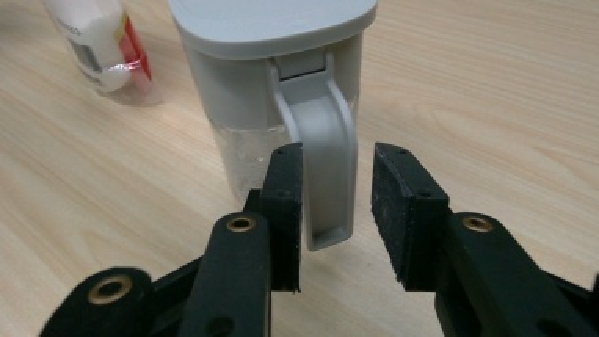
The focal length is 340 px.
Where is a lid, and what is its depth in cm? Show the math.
Pixel: (268, 8)
Edges: (171, 10), (373, 10)
Apparent size = 373 - 171 = 202 px
Physical size ≈ 7.1 cm
Distance = focal length · physical size / apparent size = 340 · 7.1 / 202 = 12.0 cm
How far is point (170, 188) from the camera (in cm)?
20.7
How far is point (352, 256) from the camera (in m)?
0.176
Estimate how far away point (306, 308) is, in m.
0.160
